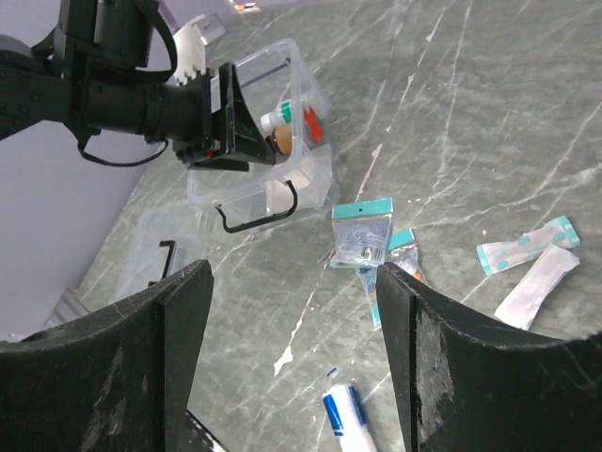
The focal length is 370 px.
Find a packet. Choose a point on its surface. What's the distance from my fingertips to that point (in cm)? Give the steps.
Where the fingertips would meet: pixel (300, 265), depth ~ 14.9 cm
Packet: pixel (360, 223), depth ~ 45.6 cm
Ahead = object depth - fingertip depth = 45.6 - 14.9 = 30.7 cm
Right of the fingertips ~ 6.8 cm
Down from the fingertips ~ -1.6 cm
Distance = sqrt(ahead**2 + right**2 + down**2) = sqrt(30.7**2 + 6.8**2 + (-1.6)**2) = 31.5 cm
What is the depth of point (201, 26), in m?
0.40
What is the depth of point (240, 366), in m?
0.48
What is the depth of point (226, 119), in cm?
38.5
